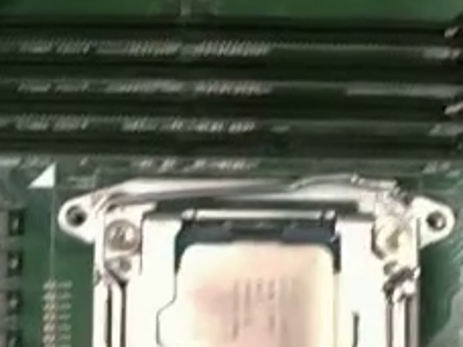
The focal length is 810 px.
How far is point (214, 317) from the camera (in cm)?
20.3
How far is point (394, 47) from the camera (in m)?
0.21
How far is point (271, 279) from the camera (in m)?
0.20
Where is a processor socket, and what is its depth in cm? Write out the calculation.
Position in the image: (254, 299)
Endpoints: (96, 326), (415, 326)
Size in the image = 415 − 96 = 319 px
Physical size ≈ 8.2 cm
Depth = focal length × physical size ÷ size in the image = 810 × 8.2 ÷ 319 = 20.8 cm
